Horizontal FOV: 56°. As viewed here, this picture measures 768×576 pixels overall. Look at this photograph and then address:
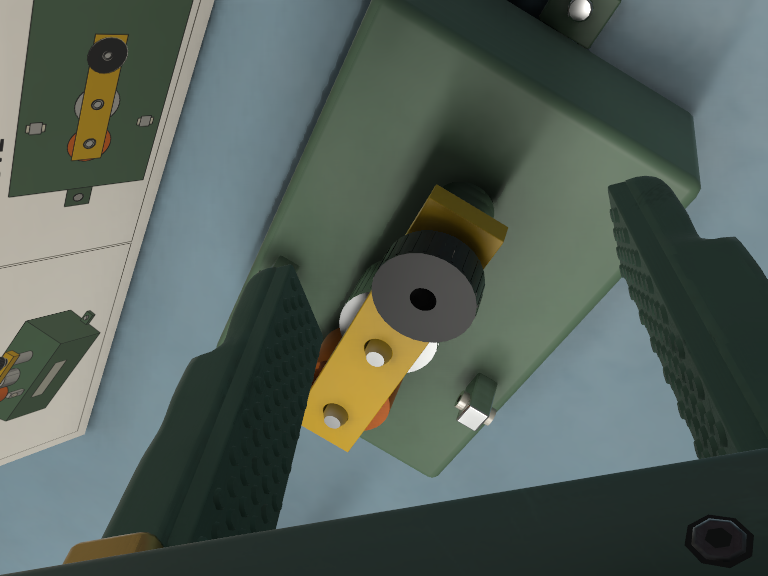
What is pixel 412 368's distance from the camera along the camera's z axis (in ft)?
0.954

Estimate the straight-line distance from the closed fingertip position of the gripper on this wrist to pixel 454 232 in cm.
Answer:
8.6

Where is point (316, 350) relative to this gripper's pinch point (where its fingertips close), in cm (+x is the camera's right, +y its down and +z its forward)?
(-2.9, 1.8, 0.2)

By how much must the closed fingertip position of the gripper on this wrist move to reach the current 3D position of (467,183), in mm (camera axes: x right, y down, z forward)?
(16, -34, 115)

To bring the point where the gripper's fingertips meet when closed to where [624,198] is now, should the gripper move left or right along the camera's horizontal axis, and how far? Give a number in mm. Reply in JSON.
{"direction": "right", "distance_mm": 29}

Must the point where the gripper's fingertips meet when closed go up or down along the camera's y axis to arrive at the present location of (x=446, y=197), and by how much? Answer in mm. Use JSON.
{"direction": "up", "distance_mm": 25}

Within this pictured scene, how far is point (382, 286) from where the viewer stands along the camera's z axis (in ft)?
0.755

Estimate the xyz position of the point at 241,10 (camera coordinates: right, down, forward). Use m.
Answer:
(-0.065, -0.127, 0.332)

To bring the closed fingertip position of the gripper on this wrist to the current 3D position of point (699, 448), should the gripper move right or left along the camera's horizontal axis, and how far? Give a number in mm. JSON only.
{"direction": "right", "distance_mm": 29}

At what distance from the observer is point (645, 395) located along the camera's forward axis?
38.5 cm

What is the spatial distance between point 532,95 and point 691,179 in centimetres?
6.1

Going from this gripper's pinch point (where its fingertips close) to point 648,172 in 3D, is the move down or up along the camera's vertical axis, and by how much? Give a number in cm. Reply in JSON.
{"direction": "up", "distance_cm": 3.5}

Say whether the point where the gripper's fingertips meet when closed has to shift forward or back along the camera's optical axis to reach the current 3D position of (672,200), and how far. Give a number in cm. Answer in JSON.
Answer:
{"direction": "back", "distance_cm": 2.5}

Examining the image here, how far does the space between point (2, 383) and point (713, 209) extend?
1.331 feet

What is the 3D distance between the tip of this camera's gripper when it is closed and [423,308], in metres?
0.080

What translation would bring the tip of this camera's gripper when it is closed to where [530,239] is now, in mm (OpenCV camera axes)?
(40, -14, 121)

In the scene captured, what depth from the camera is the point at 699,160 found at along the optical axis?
308 mm

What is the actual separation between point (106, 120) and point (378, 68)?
154mm

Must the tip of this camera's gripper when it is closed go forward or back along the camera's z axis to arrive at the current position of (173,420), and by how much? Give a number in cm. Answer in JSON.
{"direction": "back", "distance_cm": 3.6}

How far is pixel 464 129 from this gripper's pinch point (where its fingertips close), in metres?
0.118
